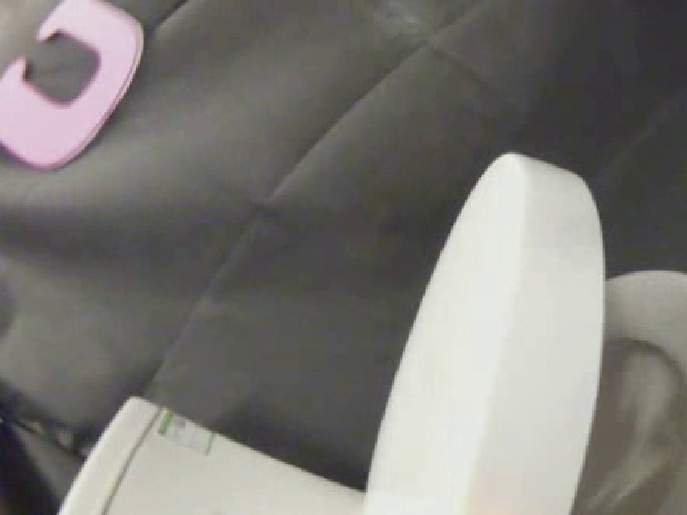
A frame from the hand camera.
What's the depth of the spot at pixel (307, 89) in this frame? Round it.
roughly 68 cm
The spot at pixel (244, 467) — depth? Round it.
roughly 51 cm
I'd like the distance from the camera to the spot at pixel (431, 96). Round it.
roughly 68 cm
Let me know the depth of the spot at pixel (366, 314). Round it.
roughly 74 cm
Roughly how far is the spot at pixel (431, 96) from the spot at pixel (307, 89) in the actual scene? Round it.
roughly 17 cm
